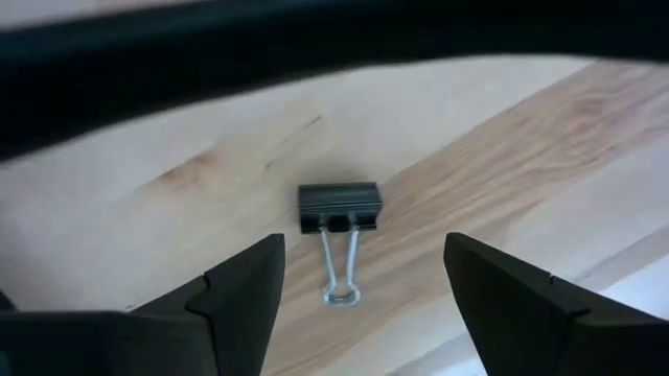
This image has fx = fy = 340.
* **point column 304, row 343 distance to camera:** 0.159 m
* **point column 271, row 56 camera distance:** 0.132 m
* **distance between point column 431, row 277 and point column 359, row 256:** 0.036 m
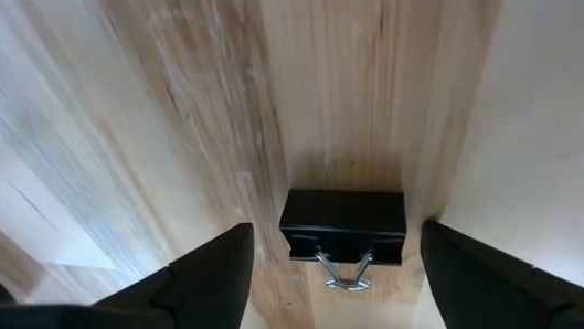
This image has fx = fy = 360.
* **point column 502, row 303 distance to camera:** 0.067 m
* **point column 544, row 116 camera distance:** 0.070 m
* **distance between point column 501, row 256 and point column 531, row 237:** 0.028 m
